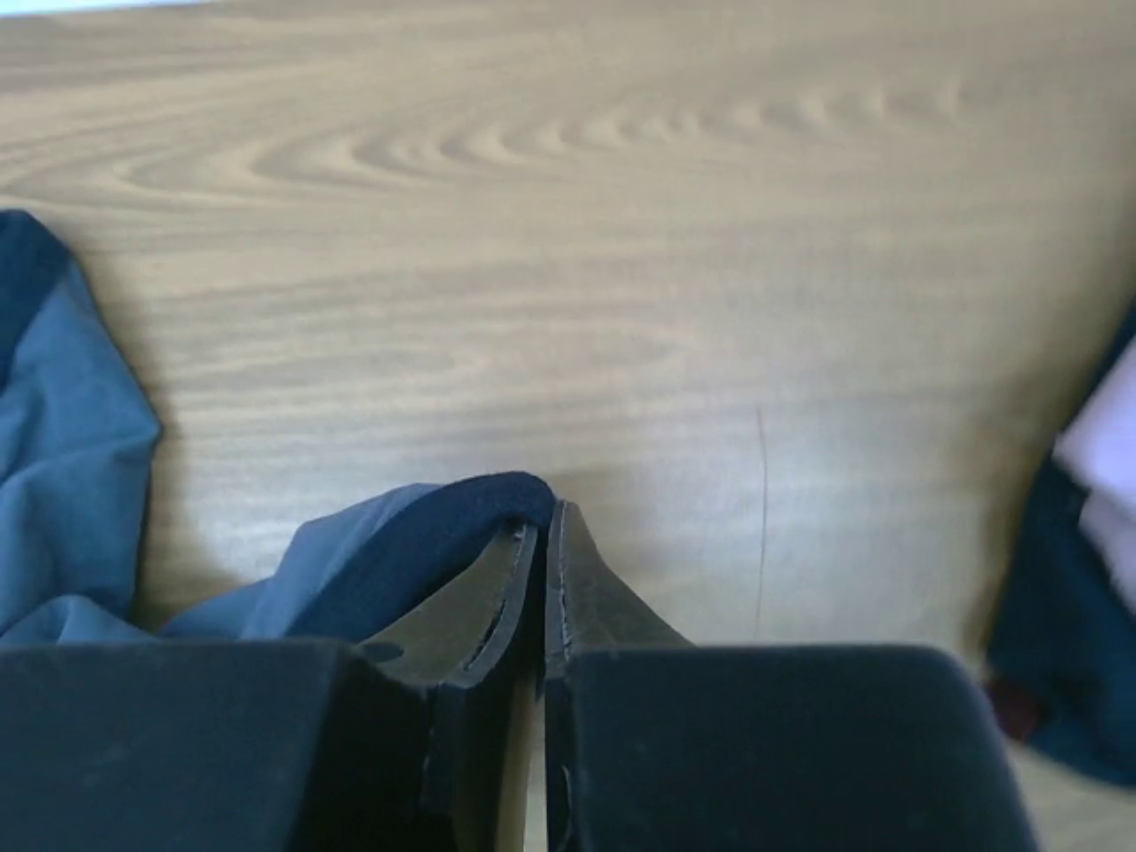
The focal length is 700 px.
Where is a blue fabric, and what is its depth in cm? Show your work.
Pixel: (1062, 639)
Opposite edges: (1061, 471), (1061, 760)
Apparent size = 760 - 471 = 289 px
Physical size ~ 8.0 cm
Distance = focal length * physical size / apparent size = 700 * 8.0 / 289 = 19.4 cm
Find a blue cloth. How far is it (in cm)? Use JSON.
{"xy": [68, 371], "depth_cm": 21.9}
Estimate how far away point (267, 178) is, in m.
0.236
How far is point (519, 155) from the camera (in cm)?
23.3
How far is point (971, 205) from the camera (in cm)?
22.5
